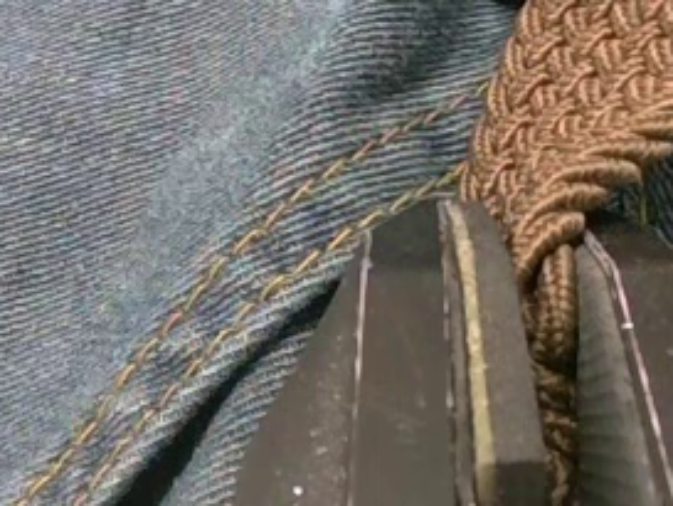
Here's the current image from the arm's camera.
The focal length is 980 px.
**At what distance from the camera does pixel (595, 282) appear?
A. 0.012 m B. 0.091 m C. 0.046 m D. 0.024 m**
B

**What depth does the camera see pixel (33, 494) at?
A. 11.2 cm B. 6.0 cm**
A

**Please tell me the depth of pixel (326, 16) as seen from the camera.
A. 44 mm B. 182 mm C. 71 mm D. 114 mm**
D

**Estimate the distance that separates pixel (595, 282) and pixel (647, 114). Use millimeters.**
20 mm

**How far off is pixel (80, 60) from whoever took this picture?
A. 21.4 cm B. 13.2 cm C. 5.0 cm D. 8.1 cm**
B

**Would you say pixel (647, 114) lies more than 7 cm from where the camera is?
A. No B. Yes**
B

